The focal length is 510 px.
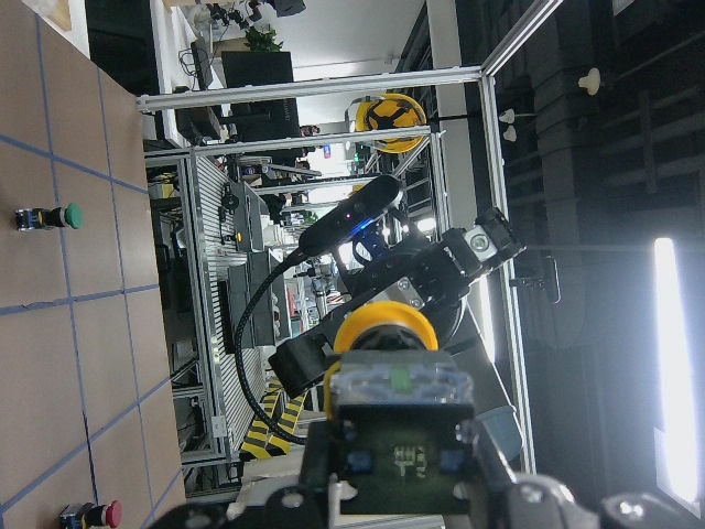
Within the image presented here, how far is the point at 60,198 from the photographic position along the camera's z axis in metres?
0.86

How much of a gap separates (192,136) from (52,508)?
1574mm

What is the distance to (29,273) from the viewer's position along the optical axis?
2.434 feet

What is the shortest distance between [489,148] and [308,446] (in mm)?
1320

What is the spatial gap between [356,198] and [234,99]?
3.409ft

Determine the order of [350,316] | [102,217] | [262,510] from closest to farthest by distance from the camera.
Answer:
[262,510] < [350,316] < [102,217]

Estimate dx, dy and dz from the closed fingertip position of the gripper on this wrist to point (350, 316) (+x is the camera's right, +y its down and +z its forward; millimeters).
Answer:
(-14, -39, 32)

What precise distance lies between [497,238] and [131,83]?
1.97 m

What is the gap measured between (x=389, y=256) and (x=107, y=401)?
2.722ft

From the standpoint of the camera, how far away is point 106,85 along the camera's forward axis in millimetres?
1117

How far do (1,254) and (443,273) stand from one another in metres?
0.66

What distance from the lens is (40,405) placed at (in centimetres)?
73.3

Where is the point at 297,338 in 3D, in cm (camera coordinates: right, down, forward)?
(-3.3, 4.1, 29.1)

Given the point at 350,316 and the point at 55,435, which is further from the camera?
the point at 55,435

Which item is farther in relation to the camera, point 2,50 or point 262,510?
point 2,50

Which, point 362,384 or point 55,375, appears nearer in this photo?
point 362,384

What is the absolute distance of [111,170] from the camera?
109.9 cm

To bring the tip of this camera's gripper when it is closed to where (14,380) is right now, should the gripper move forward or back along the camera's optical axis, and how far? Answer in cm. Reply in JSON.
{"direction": "forward", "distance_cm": 52.1}

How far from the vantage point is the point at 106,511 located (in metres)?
0.75

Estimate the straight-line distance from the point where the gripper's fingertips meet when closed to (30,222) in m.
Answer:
0.75

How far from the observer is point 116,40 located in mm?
1869

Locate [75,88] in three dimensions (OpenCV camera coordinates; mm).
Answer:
(-531, -337, 966)

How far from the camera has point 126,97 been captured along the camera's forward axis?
1.24m

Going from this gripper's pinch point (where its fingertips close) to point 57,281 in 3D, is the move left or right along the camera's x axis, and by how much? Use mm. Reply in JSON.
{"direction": "left", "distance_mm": 491}

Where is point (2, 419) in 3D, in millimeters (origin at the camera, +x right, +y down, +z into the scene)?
(-449, 194, 647)

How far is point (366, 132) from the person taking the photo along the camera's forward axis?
1894 millimetres

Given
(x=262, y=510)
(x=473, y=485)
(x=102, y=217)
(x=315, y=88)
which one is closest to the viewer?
(x=262, y=510)
